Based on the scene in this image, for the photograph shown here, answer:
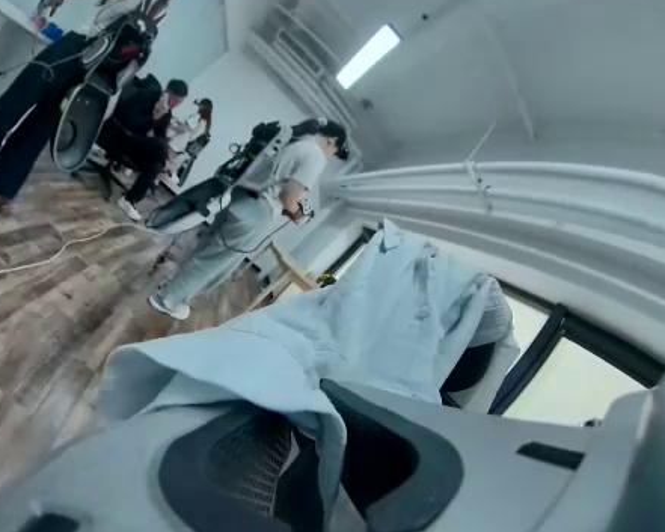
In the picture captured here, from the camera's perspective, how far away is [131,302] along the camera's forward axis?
976 mm

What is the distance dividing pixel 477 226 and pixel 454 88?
5.306 ft

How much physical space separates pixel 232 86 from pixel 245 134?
85.8cm

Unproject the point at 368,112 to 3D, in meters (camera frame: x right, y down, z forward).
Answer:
(0.636, -2.457, 3.301)

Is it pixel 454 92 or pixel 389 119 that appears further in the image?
pixel 389 119

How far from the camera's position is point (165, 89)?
1.284 meters

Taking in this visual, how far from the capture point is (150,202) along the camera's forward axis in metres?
2.172

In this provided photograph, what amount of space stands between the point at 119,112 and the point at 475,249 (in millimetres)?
2968

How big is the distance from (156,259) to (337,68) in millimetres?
3502

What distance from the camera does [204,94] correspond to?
2782mm

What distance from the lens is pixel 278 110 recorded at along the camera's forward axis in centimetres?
334.9

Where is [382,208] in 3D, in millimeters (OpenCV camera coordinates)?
(645, -733, 2903)

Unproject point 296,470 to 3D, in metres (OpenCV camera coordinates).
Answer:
(-0.071, 0.499, 0.436)

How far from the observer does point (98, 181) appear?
137.2cm

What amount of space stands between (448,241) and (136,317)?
221.8cm

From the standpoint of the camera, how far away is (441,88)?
2111 millimetres

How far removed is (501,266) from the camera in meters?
1.434

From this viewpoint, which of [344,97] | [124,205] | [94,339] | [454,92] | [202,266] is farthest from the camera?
[344,97]

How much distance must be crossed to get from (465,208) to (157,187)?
154.59 inches

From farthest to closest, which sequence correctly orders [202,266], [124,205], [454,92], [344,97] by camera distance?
[344,97] → [454,92] → [124,205] → [202,266]

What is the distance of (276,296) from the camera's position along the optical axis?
319.5cm

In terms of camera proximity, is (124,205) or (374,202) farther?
(374,202)

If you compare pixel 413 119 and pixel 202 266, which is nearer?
pixel 202 266
